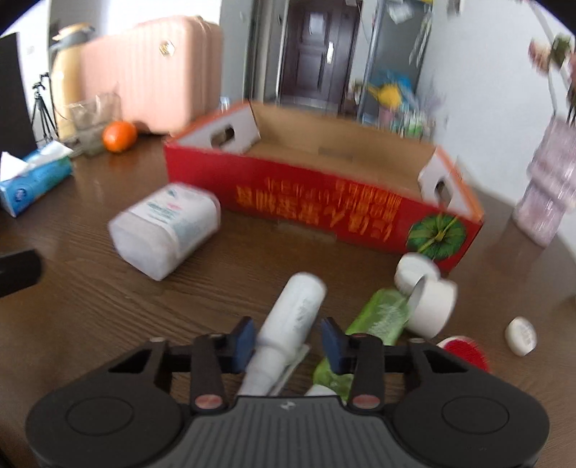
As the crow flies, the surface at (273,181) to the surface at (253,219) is 5.1 cm.
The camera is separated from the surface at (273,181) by 23.3 cm.
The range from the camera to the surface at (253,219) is 26.9 cm.
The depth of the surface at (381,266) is 24.2 cm.
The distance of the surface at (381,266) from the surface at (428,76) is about 248.6 cm.
